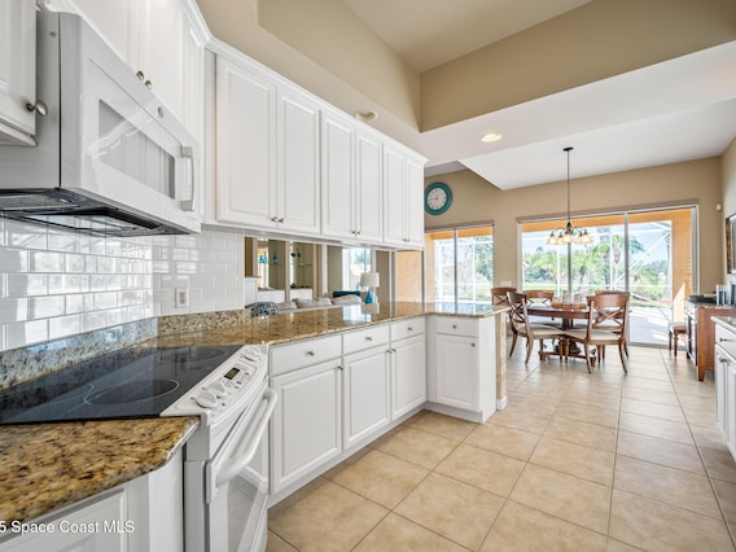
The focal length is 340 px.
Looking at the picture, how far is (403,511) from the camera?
1623 millimetres

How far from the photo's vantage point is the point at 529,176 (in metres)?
5.32

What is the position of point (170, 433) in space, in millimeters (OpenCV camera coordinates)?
(-432, 345, 743)

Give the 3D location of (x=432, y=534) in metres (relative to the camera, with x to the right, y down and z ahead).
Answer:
(0.29, 1.14, 1.48)

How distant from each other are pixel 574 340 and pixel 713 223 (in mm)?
2722

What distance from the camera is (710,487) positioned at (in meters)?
1.73

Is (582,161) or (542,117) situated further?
(582,161)

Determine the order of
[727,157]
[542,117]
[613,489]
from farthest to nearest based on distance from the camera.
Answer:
[727,157] > [542,117] > [613,489]

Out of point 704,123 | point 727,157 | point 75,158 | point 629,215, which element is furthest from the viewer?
point 629,215

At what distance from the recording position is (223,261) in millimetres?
2090

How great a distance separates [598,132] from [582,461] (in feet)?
11.4

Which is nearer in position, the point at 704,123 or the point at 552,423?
the point at 552,423

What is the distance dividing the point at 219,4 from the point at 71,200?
1.24 m

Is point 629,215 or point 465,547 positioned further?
point 629,215

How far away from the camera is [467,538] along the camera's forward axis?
145 cm

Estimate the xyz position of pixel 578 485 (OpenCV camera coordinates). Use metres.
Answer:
(1.14, 1.13, 1.79)

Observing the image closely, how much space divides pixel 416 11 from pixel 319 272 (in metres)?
3.22

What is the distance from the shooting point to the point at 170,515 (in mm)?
747

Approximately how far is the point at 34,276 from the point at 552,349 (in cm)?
547

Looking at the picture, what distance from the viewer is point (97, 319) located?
1.38 meters

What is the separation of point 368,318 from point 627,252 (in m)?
5.05

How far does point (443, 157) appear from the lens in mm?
3438

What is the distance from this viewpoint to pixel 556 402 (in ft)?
9.61
